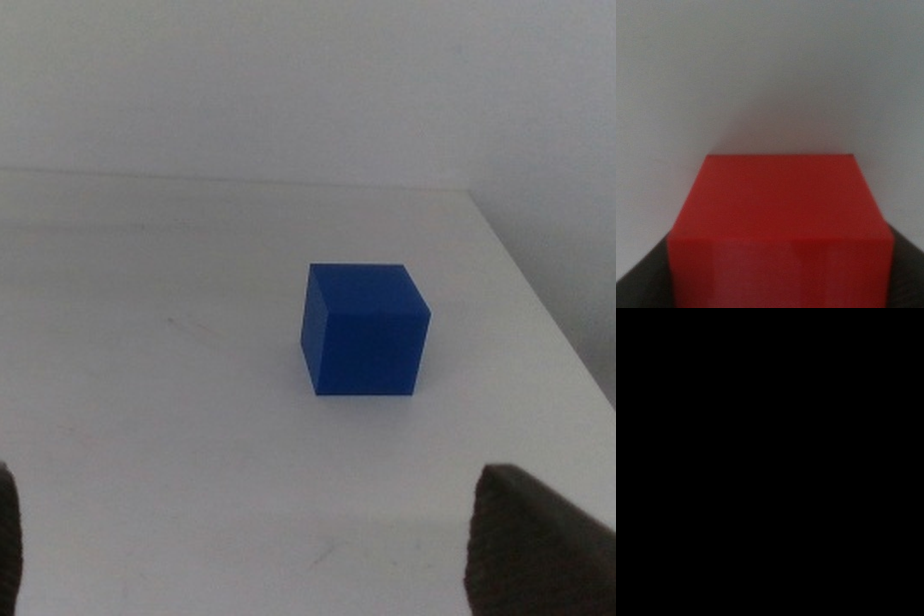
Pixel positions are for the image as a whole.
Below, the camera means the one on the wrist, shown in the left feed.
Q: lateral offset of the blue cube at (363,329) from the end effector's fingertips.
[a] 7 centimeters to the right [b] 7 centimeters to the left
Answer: [a]
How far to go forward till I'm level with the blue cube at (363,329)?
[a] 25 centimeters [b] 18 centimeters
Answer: [a]
